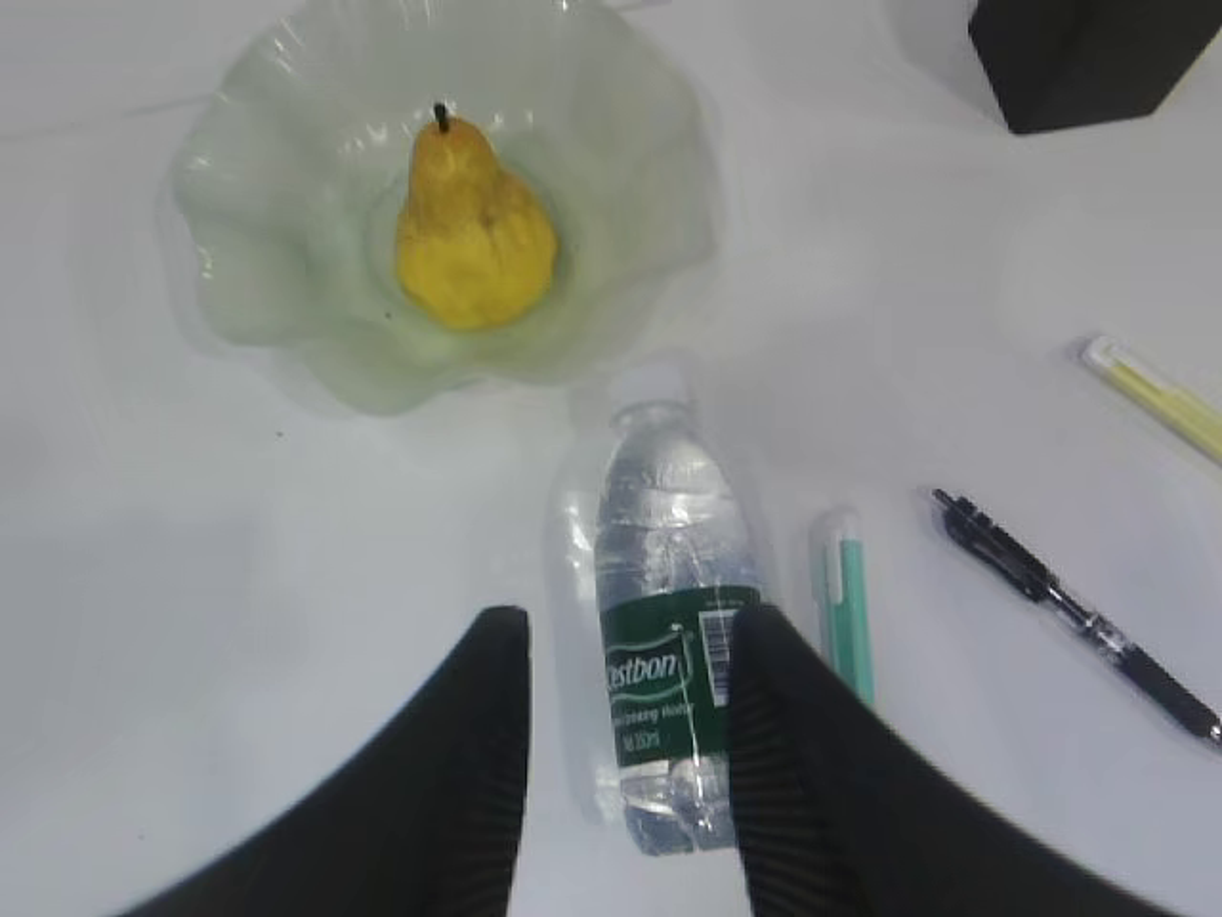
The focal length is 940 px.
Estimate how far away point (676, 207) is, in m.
0.39
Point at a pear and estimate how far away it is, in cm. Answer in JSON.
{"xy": [478, 237], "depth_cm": 36.7}
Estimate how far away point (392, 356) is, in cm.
40.6
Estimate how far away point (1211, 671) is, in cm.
36.8
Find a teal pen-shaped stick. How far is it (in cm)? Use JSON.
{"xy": [846, 625], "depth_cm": 36.5}
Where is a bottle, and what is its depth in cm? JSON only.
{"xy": [676, 572], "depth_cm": 32.7}
